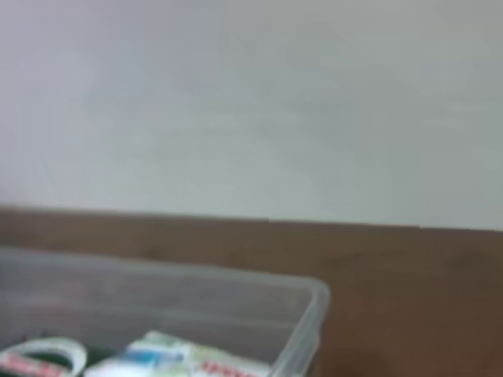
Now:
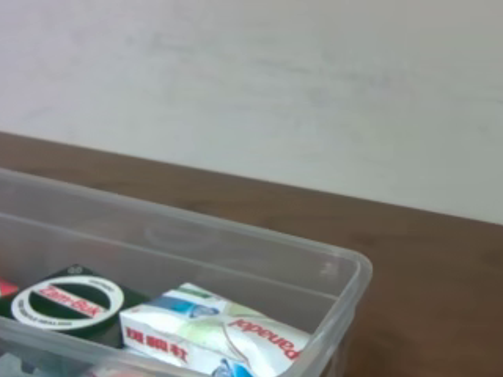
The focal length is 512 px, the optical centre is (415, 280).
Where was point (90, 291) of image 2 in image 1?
[51, 355]
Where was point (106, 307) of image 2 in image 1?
[69, 367]
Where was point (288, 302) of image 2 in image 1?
[255, 337]
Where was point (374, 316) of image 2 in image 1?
[347, 338]
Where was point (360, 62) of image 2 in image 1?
[304, 88]
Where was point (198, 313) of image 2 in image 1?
[163, 361]
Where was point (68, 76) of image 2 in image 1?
[13, 138]
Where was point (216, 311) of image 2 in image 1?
[180, 357]
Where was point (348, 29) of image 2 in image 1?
[287, 58]
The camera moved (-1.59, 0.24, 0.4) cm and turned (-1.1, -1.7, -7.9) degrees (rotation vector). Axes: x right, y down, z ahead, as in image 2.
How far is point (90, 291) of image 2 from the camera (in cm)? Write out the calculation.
Match in image 1: (51, 355)
Lens distortion: small
With the camera's turn undone = (51, 355) rotated by (1.1, 1.7, 7.9) degrees = (68, 295)
Shift in x = 68 - 90 = -22 px
Pixels from centre = 68 - 415 = -347 px
Depth = (focal length * move right - pixels from centre * move ahead) / shift = (512 * (-1.59) - (-347) * 0.4) / (-22) = (-814.08 - (-138.8)) / (-22) = -675.28 / (-22) = 30.7 cm
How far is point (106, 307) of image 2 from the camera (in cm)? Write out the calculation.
Match in image 1: (69, 367)
Lens distortion: small
With the camera's turn undone = (69, 367) rotated by (1.1, 1.7, 7.9) degrees = (84, 309)
Shift in x = 84 - 106 = -22 px
Pixels from centre = 84 - 415 = -331 px
Depth = (focal length * move right - pixels from centre * move ahead) / shift = (512 * (-1.59) - (-331) * 0.4) / (-22) = (-814.08 - (-132.4)) / (-22) = -681.68 / (-22) = 31.0 cm
